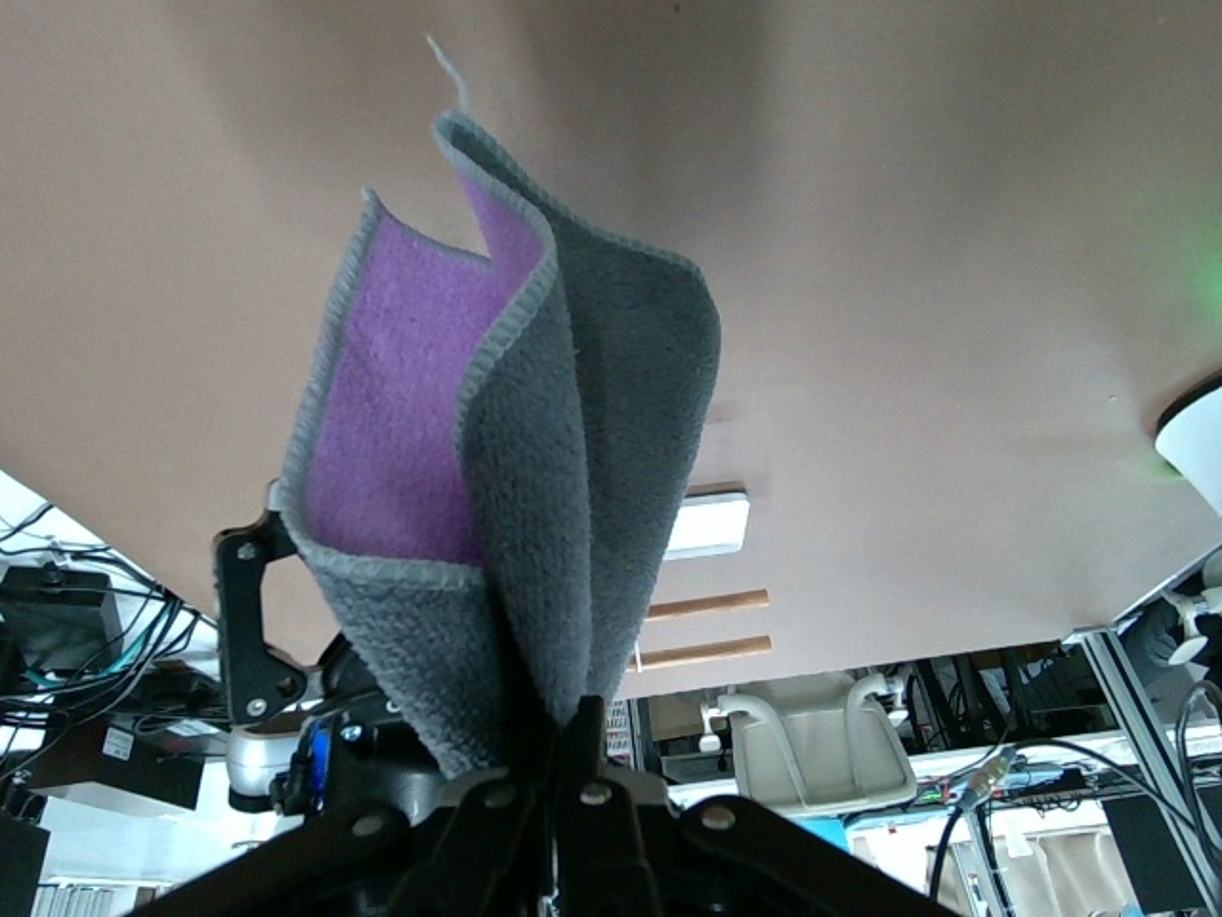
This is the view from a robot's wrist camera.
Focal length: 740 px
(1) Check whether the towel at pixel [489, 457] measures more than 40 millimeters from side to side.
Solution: yes
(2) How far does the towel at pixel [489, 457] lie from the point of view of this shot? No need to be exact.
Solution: 13 centimeters
